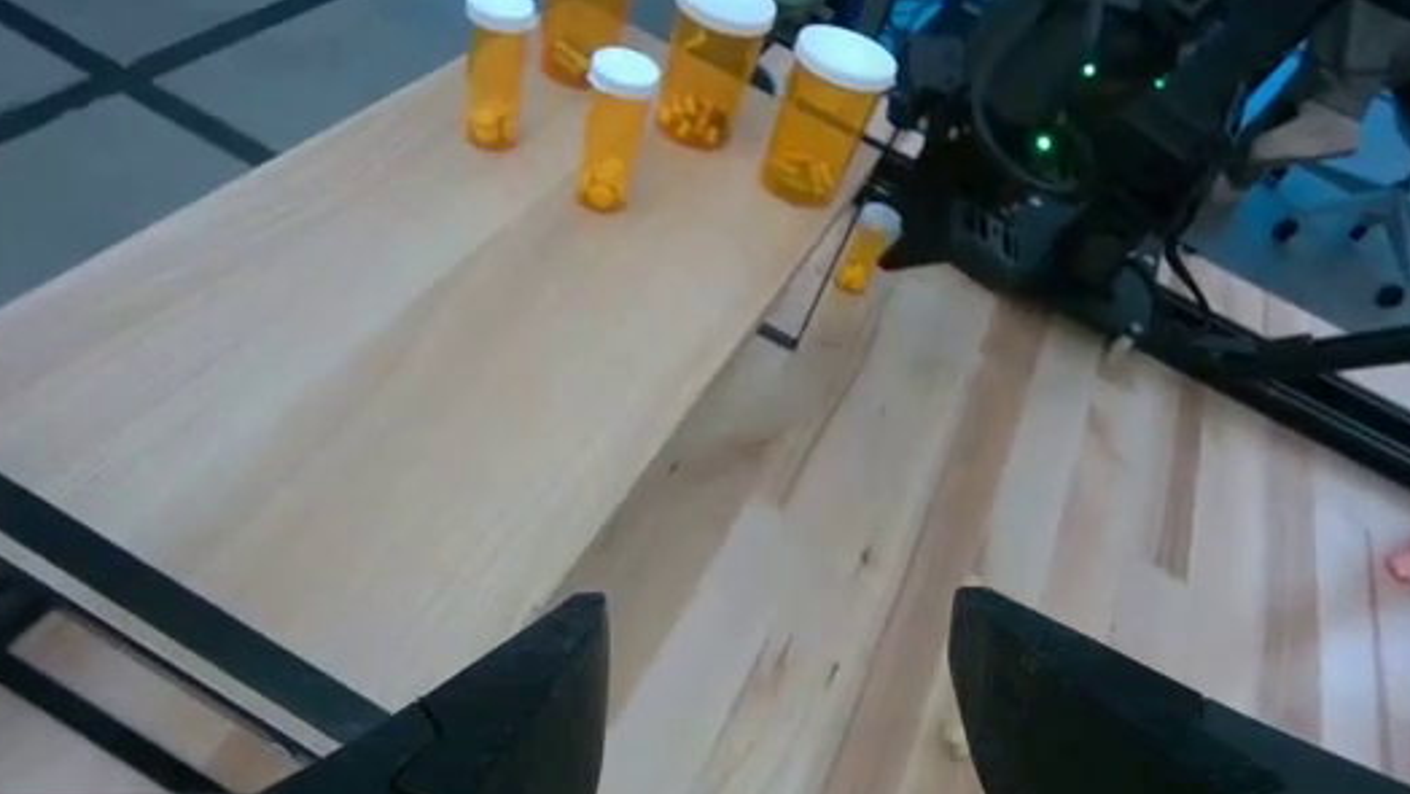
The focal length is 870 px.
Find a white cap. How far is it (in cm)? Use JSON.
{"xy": [838, 52], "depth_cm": 37.6}
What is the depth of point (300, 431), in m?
0.270
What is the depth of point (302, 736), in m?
0.191
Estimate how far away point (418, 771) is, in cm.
6.3
